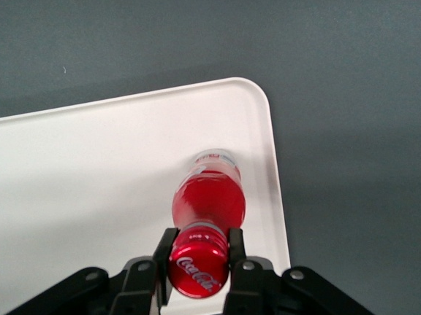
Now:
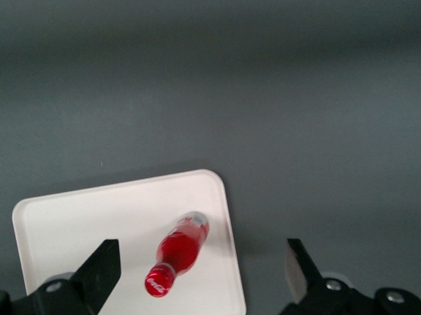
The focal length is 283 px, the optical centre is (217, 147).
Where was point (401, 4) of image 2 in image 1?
out of view
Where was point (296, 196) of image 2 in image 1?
[371, 119]
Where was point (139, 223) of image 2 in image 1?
[132, 164]
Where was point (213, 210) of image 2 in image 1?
[249, 141]
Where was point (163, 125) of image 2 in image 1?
[169, 3]
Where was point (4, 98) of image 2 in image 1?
out of view
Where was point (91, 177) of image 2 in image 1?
[49, 92]
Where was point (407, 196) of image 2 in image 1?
out of view
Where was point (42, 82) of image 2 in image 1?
out of view
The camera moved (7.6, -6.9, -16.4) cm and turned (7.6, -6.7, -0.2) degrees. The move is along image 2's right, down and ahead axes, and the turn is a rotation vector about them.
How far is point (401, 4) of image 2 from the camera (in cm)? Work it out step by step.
Match in image 1: out of view, so can't triangulate
Estimated depth: about 42.0 cm
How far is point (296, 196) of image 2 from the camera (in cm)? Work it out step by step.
Match in image 1: (371, 119)
Lens distortion: small
Without the rotation = (371, 119) rotated by (-7.6, 6.7, 0.2) degrees = (416, 157)
Shift in x = 416 - 296 = 120 px
Pixels from centre = 416 - 217 = 199 px
Depth = (focal length * move right - pixels from centre * move ahead) / shift = (283 * 7.6 - 199 * (-16.4)) / 120 = (2150.8 - (-3263.6)) / 120 = 5414.4 / 120 = 45.1 cm
